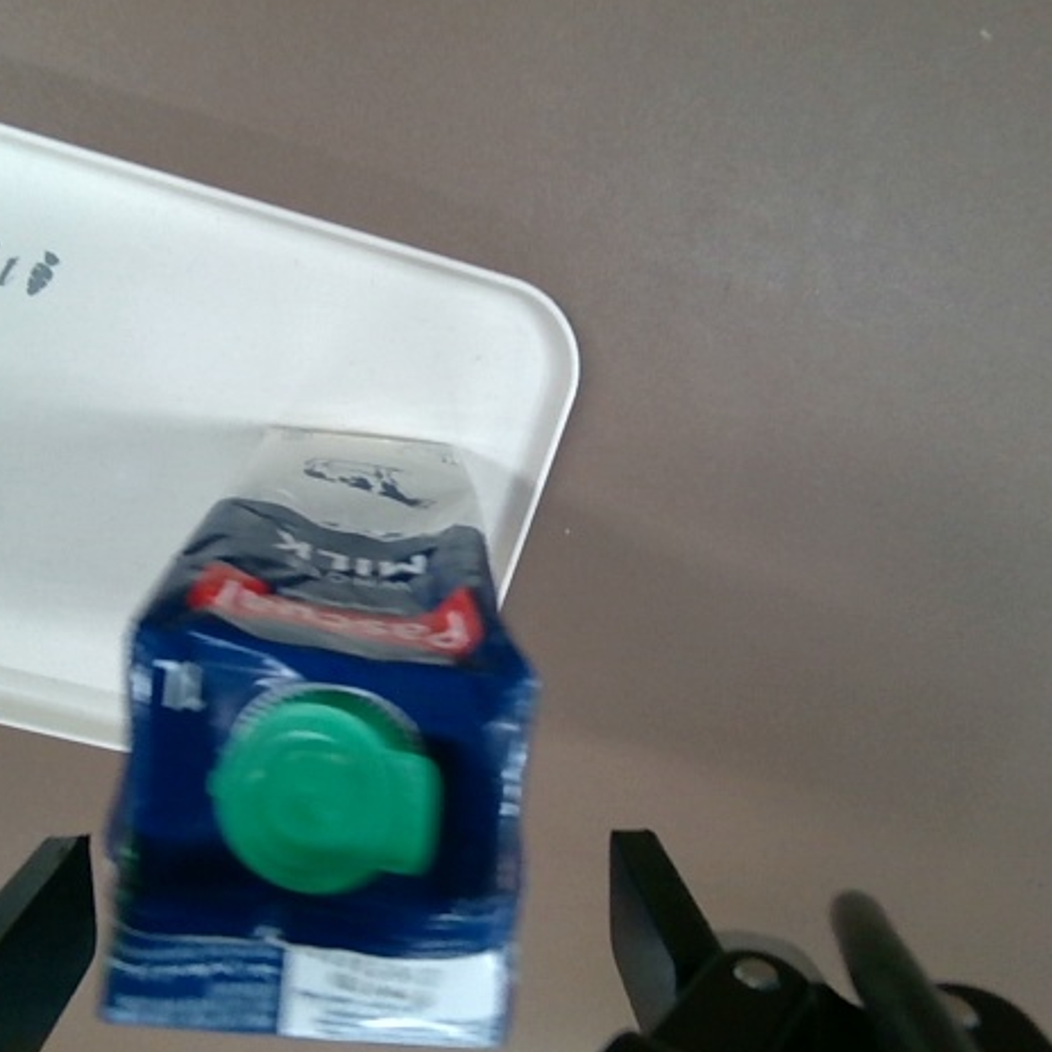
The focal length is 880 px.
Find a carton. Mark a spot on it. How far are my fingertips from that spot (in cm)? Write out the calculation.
Where the fingertips would meet: at (351, 846), depth ≈ 16.4 cm
Carton: at (323, 776), depth ≈ 14.0 cm
Ahead = object depth - fingertip depth = 14.0 - 16.4 = -2.4 cm
Right of the fingertips ≈ -0.3 cm
Down from the fingertips ≈ -2.0 cm
Distance = √(ahead² + right² + down²) = √((-2.4)² + (-0.3)² + (-2.0)²) = 3.1 cm
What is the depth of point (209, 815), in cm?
14.5
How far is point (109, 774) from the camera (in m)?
0.37
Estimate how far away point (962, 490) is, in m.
0.35
